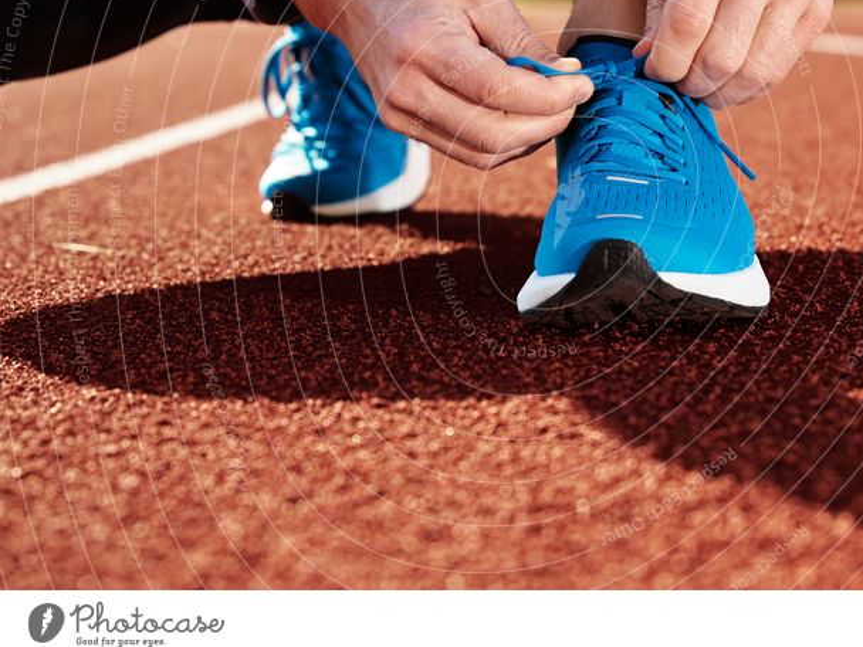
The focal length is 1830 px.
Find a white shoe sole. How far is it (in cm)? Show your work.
Position in the image: (684, 281)
Opposite edges: (517, 295), (767, 284)
Size in the image = √((767 − 517)² + (295 − 284)²) = 250 px
Actual size ≈ 11.9 cm
Depth = focal length × actual size / size in the image = 1830 × 11.9 / 250 = 87.1 cm
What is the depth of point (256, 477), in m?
0.746
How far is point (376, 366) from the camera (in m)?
0.844
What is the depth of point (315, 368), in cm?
84.6
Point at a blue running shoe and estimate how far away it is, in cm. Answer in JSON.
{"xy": [337, 131], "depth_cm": 117.7}
